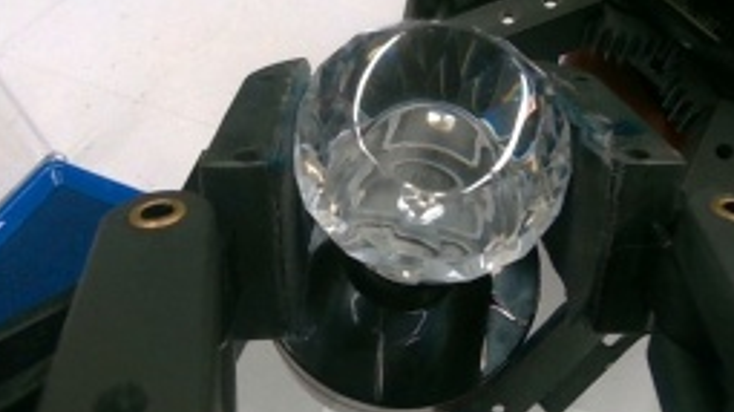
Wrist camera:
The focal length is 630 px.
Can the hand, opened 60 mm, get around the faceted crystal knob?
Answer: Yes.
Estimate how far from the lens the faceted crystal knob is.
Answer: It's roughly 81 mm from the lens.
